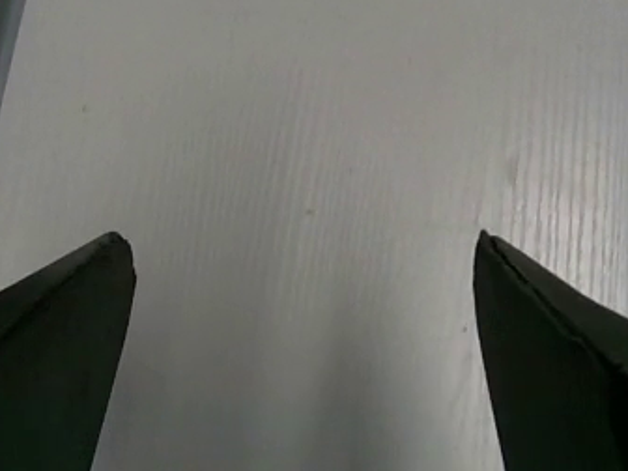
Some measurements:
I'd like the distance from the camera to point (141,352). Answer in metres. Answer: I'd estimate 0.282 m.
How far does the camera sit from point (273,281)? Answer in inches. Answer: Estimated at 11.0 in.
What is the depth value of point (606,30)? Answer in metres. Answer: Roughly 0.278 m.
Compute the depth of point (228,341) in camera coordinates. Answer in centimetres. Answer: About 27.9 cm from the camera.
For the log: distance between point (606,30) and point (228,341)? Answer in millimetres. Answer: 189 mm or so.
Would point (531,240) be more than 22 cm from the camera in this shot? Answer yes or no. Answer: Yes
